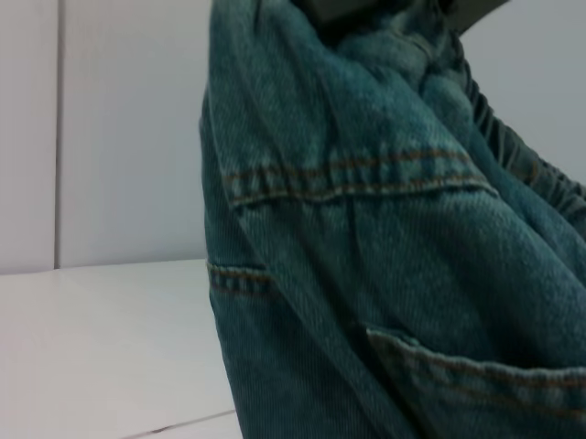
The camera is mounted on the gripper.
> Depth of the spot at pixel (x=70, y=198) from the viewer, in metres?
~0.970m
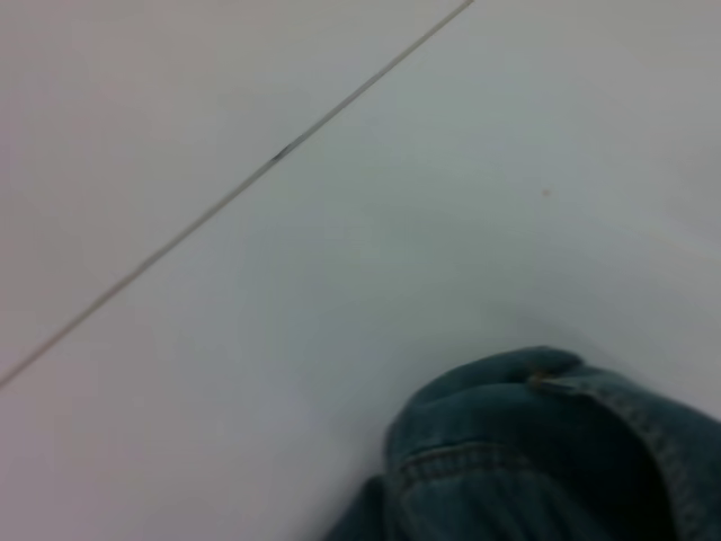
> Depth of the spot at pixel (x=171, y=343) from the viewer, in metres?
~0.380m
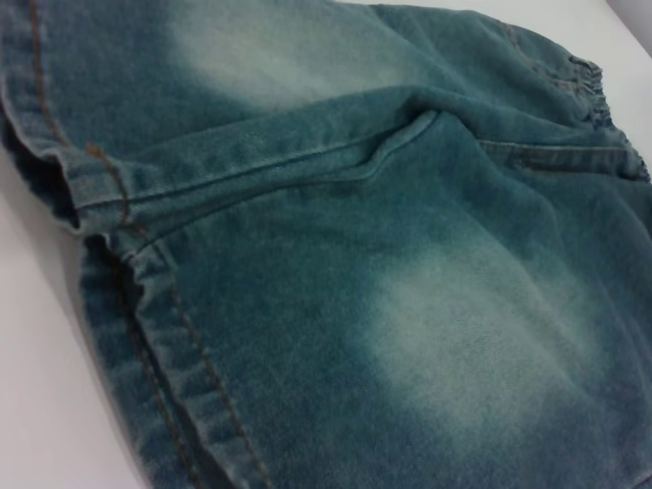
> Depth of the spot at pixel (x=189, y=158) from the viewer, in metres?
~0.235m
